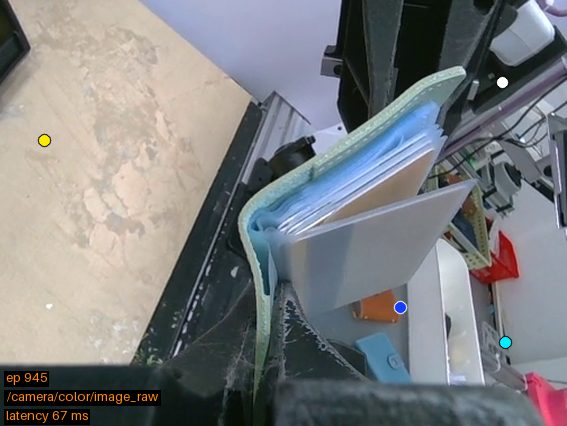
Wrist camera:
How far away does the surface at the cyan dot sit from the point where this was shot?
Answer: About 278.5 cm.
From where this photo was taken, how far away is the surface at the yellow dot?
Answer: About 50.7 cm.
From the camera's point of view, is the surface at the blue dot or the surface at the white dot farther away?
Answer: The surface at the blue dot.
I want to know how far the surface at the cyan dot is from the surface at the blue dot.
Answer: About 244.2 cm.
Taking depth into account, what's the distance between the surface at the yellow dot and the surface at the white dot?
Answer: About 52.8 cm.
